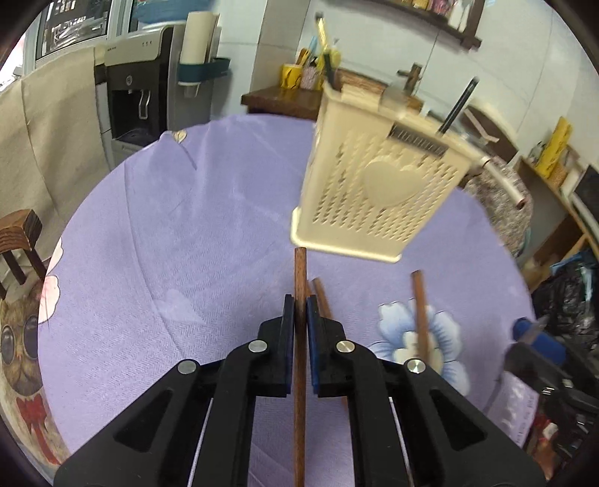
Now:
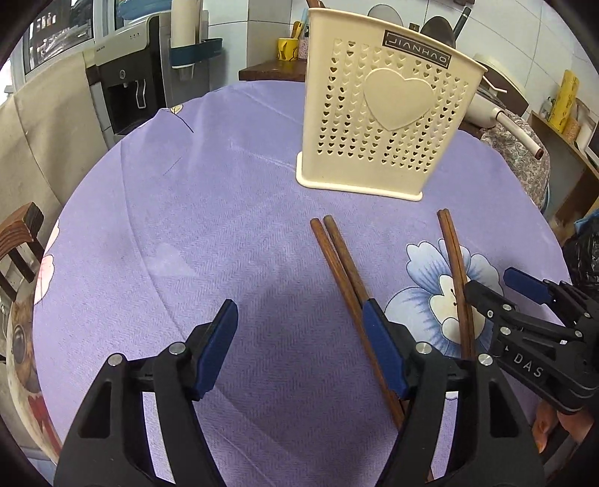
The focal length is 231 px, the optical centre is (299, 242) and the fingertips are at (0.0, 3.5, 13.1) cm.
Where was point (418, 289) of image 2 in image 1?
[385, 343]
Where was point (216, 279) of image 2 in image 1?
[221, 328]
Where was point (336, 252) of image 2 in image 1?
[320, 312]
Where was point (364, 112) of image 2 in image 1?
[360, 192]
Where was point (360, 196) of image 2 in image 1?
[345, 258]
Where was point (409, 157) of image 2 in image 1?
[392, 228]
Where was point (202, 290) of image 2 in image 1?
[209, 337]
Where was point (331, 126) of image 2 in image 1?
[328, 201]
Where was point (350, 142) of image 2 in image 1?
[343, 214]
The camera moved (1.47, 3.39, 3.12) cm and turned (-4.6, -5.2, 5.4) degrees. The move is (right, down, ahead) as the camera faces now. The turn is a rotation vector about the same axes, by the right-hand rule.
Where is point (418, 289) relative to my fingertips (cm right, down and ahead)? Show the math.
In image 1: (385, 343)
Lens distortion: too large to triangulate
Depth ≈ 15.1 cm
Right of the camera ≈ 8.7 cm
Down from the camera ≈ 3.4 cm
Offset = (right, down, depth) − fingertips = (8.7, 3.4, 15.1) − (0.0, 3.5, 13.1) = (8.7, -0.1, 2.0) cm
Between the fingers? no
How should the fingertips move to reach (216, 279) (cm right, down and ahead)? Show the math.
In image 1: (221, 328)
Lens distortion: too large to triangulate
Depth ≈ 14.3 cm
Right of the camera ≈ -5.5 cm
Down from the camera ≈ 2.4 cm
Offset = (right, down, depth) − fingertips = (-5.5, 2.4, 14.3) − (0.0, 3.5, 13.1) = (-5.5, -1.1, 1.2) cm
Between the fingers? no
